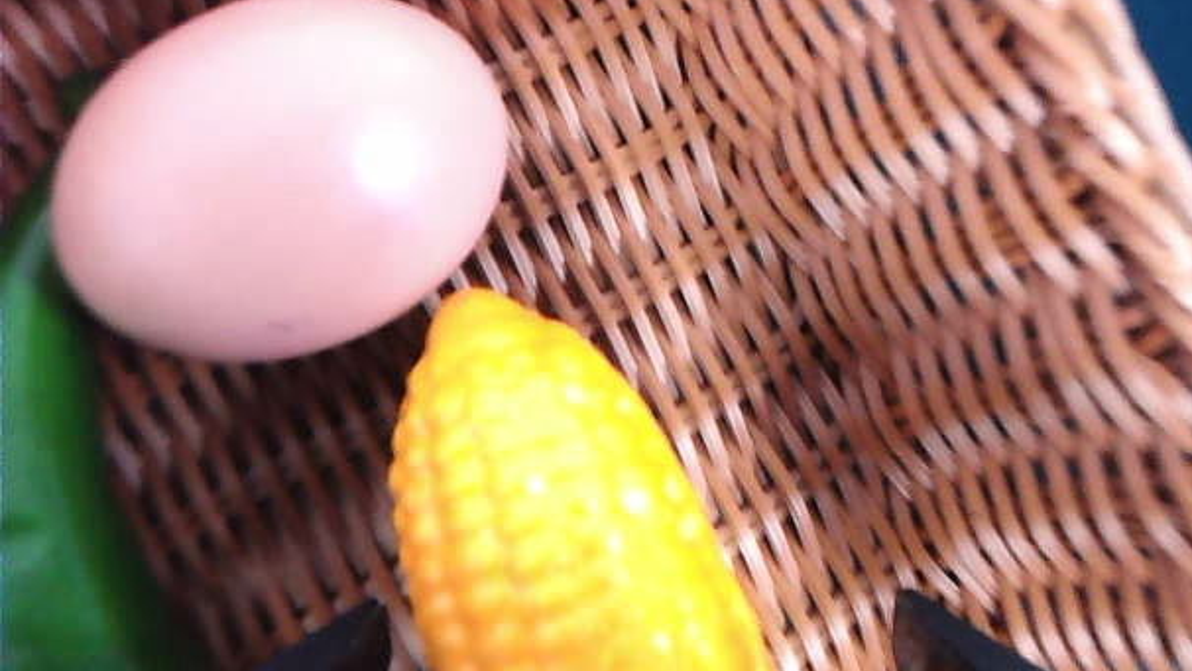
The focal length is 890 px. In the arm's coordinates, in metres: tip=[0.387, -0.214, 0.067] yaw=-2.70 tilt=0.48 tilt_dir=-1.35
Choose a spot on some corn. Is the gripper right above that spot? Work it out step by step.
Corn: pixel (593, 603)
Going straight down, the gripper lands at: (651, 619)
Offset right in the image ≈ -0.009 m
Offset up in the image ≈ 0.004 m
Image right, in the arm's axes = (cos(yaw), sin(yaw)) = (cos(-2.70), sin(-2.70)) = (-0.904, -0.427)
Image up, in the arm's axes = (-sin(yaw), cos(yaw)) = (0.427, -0.904)
Move = offset right * image right + offset up * image up = -0.009 * (-0.904, -0.427) + 0.004 * (0.427, -0.904) = (0.010, 0.000) m
New position = tip + move = (0.387, -0.214) + (0.010, 0.000) = (0.397, -0.214) m
Distance to move = sqrt(0.010^2 + 0.000^2) = 0.010 m
Lined up (within 0.02 m)? 0.010 < 0.02, so yes
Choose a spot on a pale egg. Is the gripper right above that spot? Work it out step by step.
Pale egg: pixel (278, 168)
Going straight down, the gripper lands at: (651, 619)
Offset right in the image ≈ -0.047 m
Offset up in the image ≈ 0.057 m
Image right, in the arm's axes = (cos(yaw), sin(yaw)) = (cos(-2.70), sin(-2.70)) = (-0.904, -0.427)
Image up, in the arm's axes = (-sin(yaw), cos(yaw)) = (0.427, -0.904)
Move = offset right * image right + offset up * image up = -0.047 * (-0.904, -0.427) + 0.057 * (0.427, -0.904) = (0.067, -0.031) m
New position = tip + move = (0.387, -0.214) + (0.067, -0.031) = (0.454, -0.245) m
Distance to move = sqrt(0.067^2 + (-0.031)^2) = 0.074 m
Lined up (within 0.02 m)? 0.074 >= 0.02, so no
